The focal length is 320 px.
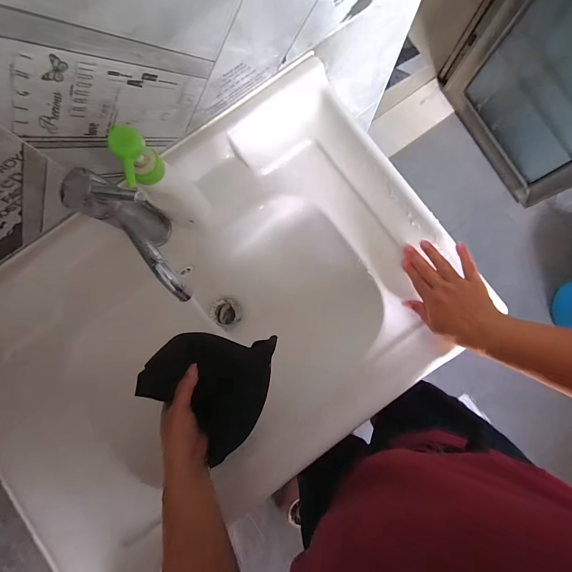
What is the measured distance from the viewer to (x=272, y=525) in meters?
0.43

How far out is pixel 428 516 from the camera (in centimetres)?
31.8

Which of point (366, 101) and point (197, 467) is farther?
point (366, 101)

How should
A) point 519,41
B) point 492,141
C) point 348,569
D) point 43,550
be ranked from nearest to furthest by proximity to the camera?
point 348,569 → point 43,550 → point 519,41 → point 492,141

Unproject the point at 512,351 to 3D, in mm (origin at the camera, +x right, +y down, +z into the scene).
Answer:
(260, 75, 366)

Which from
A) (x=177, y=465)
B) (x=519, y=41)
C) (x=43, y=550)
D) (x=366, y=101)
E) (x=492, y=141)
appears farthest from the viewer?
(x=492, y=141)

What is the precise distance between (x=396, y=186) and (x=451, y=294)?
18.1cm

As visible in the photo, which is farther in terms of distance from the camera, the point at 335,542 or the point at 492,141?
the point at 492,141

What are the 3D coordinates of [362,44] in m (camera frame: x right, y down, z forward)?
(0.129, -0.410, 0.542)

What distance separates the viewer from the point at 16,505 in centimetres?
43.1

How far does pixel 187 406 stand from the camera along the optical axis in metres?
0.40

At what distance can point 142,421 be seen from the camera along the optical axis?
545 millimetres

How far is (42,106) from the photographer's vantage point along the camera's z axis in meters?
0.30

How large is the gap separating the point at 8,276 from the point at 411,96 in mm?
1548

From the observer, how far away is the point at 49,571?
16.33 inches

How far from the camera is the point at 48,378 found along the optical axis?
508mm

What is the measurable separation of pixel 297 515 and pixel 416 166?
52.06 inches

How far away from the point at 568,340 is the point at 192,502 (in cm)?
45.9

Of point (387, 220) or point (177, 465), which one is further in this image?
point (387, 220)

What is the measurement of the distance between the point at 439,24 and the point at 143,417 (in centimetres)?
221.0

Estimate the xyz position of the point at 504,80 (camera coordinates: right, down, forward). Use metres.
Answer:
(0.757, -0.711, 1.106)

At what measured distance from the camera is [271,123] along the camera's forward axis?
0.50 meters

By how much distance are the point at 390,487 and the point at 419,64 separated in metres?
1.60
